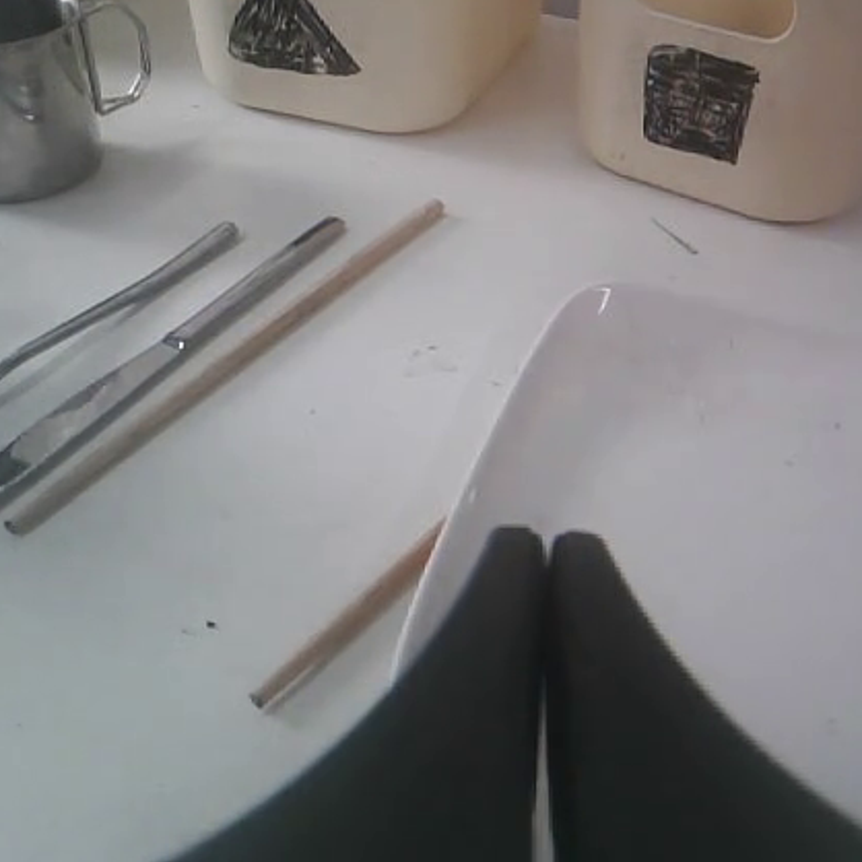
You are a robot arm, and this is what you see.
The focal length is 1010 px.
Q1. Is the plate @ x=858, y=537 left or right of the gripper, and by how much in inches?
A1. Right by 4.3 in

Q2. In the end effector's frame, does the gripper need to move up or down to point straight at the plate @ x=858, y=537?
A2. Down

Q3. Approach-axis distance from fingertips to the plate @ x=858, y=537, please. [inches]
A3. Approximately 7.8 in

